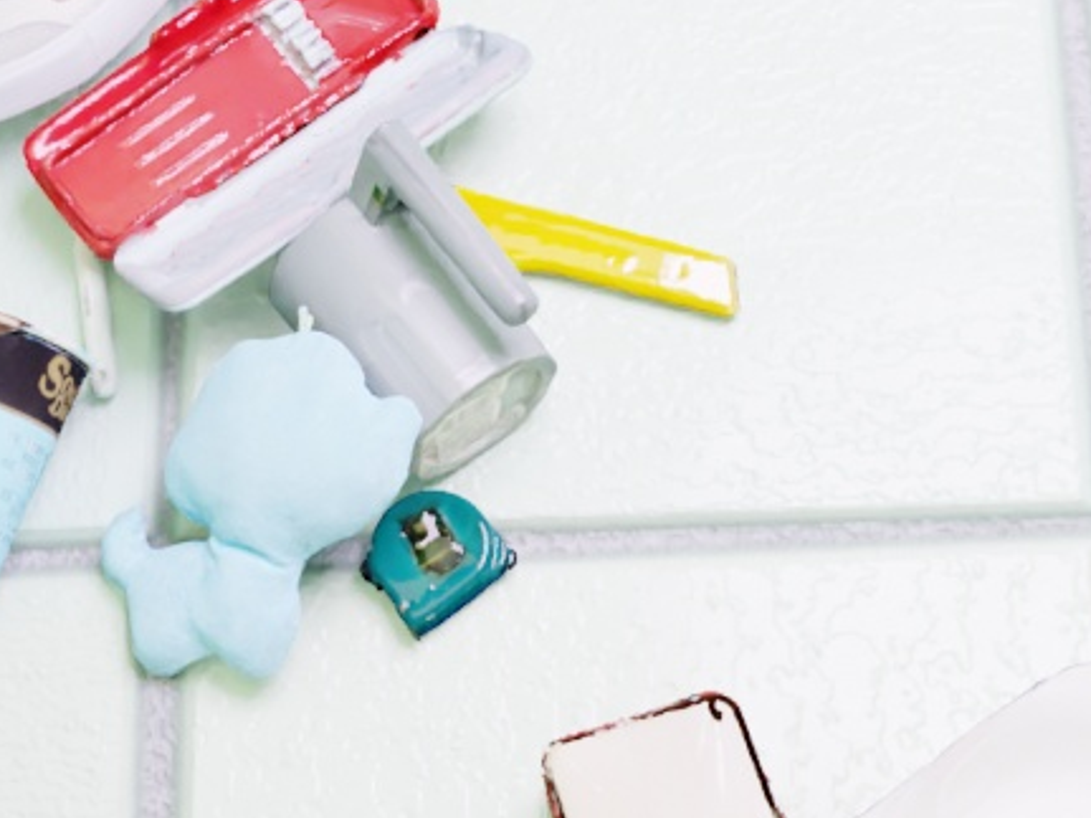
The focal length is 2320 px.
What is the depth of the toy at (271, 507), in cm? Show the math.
Edge pixels: (355, 357), (140, 670)
Physical size parallel to the image plane ≈ 16.0 cm
Apparent size = √((355 − 140)² + (670 − 357)²) = 380 px
Depth = focal length × physical size / apparent size = 2320 × 16.0 / 380 = 97.7 cm
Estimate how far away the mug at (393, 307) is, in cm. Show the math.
Edge pixels: (332, 203), (508, 437)
Physical size parallel to the image plane ≈ 12.3 cm
Apparent size = √((508 − 332)² + (437 − 203)²) = 293 px
Depth = focal length × physical size / apparent size = 2320 × 12.3 / 293 = 97.4 cm
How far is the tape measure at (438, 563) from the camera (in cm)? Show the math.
Edge pixels: (381, 593), (481, 510)
Physical size parallel to the image plane ≈ 5.5 cm
Apparent size = √((481 − 381)² + (593 − 510)²) = 130 px
Depth = focal length × physical size / apparent size = 2320 × 5.5 / 130 = 98.2 cm
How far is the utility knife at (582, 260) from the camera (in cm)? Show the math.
Edge pixels: (484, 227), (738, 293)
Physical size parallel to the image plane ≈ 11.6 cm
Apparent size = √((738 − 484)² + (293 − 227)²) = 262 px
Depth = focal length × physical size / apparent size = 2320 × 11.6 / 262 = 102.7 cm
